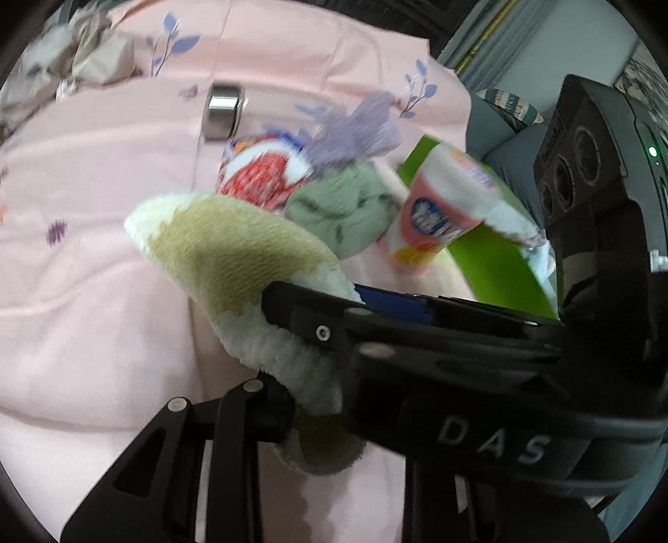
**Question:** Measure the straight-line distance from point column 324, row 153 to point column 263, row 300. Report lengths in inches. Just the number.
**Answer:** 5.2

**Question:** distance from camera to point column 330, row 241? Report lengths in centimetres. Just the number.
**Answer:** 18.9

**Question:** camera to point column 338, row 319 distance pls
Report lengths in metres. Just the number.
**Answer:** 0.076

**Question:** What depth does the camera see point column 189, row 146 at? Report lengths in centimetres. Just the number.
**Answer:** 21.0

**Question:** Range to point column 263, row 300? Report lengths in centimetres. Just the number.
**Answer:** 9.5

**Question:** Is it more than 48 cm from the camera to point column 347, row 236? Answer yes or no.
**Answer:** No.

